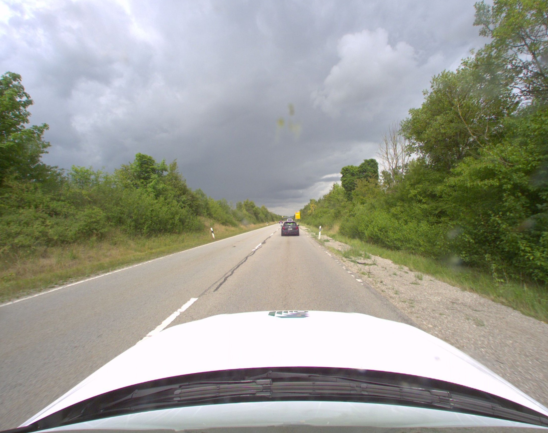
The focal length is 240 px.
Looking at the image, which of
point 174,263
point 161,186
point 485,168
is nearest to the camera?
point 485,168

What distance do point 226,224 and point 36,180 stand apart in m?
25.8

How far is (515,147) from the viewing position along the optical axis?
6.31 m

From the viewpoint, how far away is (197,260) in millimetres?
9828

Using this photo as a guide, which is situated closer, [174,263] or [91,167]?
[174,263]

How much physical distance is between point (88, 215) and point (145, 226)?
12.6ft

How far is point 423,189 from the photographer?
12272mm

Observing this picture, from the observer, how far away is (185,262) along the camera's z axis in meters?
9.32

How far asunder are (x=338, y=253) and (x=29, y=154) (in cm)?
1902

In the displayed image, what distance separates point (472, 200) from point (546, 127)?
10.5 feet

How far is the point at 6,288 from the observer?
249 inches

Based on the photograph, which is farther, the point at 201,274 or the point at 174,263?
the point at 174,263

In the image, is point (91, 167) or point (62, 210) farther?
point (91, 167)

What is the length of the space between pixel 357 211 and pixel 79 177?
2134 cm

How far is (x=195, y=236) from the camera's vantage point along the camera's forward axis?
24.1m

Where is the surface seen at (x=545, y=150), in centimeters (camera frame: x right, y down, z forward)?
(639, -152, 547)

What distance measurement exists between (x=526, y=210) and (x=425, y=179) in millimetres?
7629

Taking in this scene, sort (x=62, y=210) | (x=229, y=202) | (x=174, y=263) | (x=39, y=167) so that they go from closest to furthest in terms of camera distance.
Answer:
(x=174, y=263)
(x=62, y=210)
(x=39, y=167)
(x=229, y=202)

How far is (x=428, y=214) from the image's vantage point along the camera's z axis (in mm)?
11942

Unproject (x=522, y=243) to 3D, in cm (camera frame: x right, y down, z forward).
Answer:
(549, 58, 513)

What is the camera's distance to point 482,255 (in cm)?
660

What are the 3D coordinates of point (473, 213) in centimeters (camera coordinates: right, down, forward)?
(595, -8, 702)

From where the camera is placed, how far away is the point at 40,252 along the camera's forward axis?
1002cm
